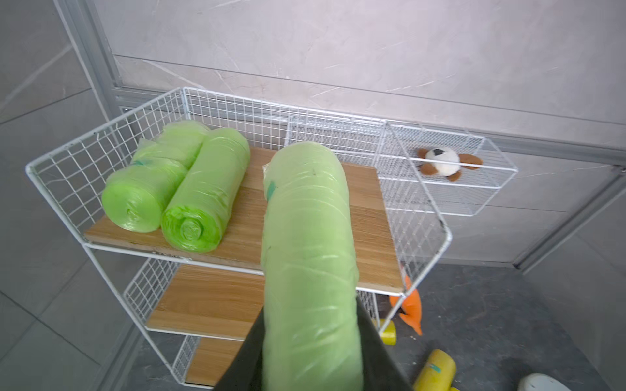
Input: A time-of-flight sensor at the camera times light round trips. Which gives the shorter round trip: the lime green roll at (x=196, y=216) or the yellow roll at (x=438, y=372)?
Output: The lime green roll
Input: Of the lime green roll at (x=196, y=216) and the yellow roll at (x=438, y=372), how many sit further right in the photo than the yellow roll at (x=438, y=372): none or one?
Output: None
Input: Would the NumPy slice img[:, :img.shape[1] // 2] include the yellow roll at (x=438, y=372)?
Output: No
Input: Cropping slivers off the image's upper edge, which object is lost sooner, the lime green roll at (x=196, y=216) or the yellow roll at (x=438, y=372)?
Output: The lime green roll
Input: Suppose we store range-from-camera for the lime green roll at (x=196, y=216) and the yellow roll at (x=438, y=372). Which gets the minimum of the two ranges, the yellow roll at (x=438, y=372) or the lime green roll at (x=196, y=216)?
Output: The lime green roll
